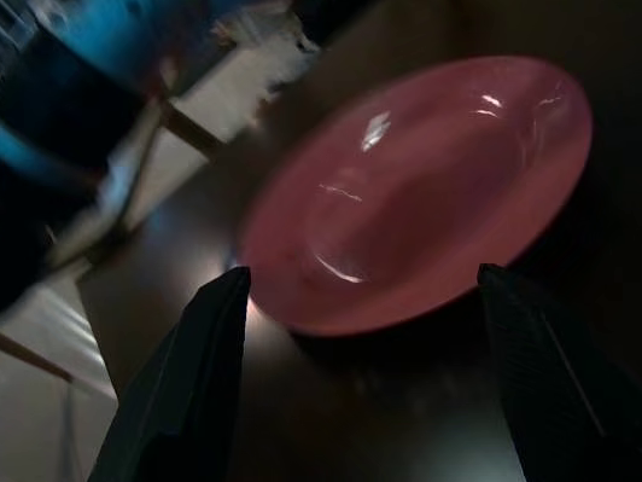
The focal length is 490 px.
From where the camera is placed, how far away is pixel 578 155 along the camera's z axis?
210mm

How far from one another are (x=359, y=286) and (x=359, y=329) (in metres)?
0.053

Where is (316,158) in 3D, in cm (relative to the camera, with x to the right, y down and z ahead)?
(-0.3, -6.1, 36.3)

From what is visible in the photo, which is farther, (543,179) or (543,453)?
(543,179)

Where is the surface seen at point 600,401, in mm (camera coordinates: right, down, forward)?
(39, 22, 69)

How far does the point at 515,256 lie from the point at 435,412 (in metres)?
0.070

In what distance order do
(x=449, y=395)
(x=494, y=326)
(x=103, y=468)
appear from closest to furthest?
(x=103, y=468), (x=494, y=326), (x=449, y=395)

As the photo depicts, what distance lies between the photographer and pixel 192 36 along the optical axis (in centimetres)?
19.6

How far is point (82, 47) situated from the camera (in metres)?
0.183

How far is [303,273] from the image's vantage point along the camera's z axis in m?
0.292

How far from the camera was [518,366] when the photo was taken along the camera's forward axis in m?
0.087

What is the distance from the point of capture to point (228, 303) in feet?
0.293

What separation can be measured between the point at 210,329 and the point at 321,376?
0.172m

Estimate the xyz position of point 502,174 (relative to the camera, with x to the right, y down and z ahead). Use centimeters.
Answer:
(9.6, -3.5, 25.6)

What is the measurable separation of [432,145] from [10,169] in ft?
0.764

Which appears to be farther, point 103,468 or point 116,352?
point 116,352

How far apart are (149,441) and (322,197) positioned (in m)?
0.289

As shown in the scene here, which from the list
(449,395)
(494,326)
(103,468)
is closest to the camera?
(103,468)

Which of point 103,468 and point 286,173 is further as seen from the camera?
point 286,173

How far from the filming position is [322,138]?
368 mm

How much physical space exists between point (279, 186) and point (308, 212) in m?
0.032

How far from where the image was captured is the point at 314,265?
0.979ft

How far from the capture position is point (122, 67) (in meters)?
0.189
